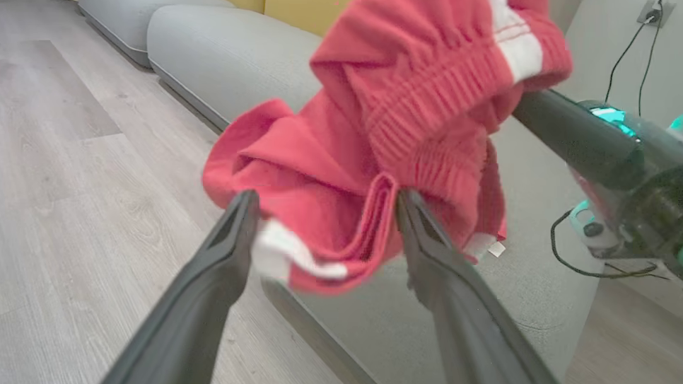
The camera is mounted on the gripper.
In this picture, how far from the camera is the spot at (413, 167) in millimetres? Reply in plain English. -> Measured from the camera, the spot at (413, 167) is 113 millimeters away.
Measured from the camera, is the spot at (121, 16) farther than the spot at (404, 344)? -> yes
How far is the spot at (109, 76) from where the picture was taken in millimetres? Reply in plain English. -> The spot at (109, 76) lies at roughly 1497 millimeters from the camera.
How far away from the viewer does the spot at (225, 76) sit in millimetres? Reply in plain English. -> The spot at (225, 76) appears at a camera distance of 1104 millimeters.
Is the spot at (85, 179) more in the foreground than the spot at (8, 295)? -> no
